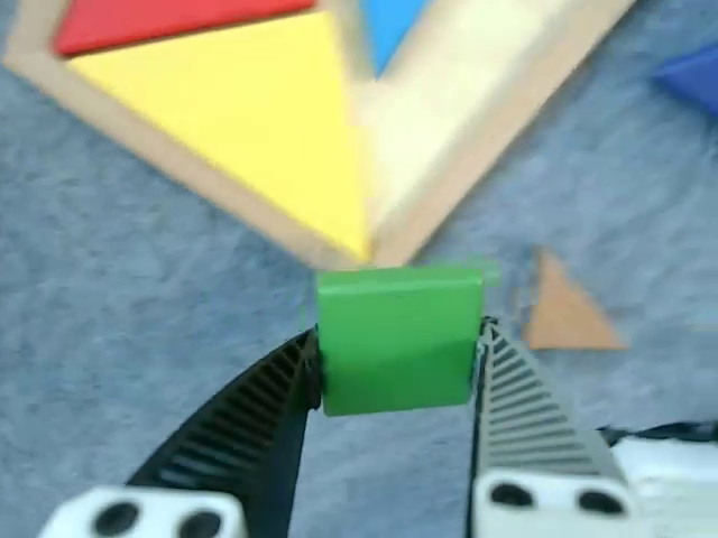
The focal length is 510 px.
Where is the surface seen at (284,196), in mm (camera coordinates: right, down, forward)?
(-21, -20, 139)

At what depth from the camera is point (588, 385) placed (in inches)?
6.96

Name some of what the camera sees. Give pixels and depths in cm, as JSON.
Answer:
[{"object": "wooden tray", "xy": [505, 135], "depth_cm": 13.3}]

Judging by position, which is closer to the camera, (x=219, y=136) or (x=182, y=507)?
(x=182, y=507)

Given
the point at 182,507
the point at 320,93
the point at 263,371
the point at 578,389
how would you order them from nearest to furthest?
the point at 182,507 → the point at 263,371 → the point at 320,93 → the point at 578,389

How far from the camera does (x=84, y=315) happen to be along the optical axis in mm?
167

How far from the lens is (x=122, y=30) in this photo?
0.123 m

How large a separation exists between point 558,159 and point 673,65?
0.114 feet

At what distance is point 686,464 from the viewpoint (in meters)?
0.177

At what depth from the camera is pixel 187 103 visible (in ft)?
0.424

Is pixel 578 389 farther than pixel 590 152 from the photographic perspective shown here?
Yes

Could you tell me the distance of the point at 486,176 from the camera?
146mm

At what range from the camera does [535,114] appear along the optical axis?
13.9cm

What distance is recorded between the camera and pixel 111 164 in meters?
0.146

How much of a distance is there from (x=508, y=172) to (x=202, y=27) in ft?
0.293

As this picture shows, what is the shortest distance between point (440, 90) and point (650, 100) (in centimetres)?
5.7

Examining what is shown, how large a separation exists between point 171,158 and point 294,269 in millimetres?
48

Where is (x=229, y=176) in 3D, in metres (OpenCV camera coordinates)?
(-0.035, -0.025, 0.137)
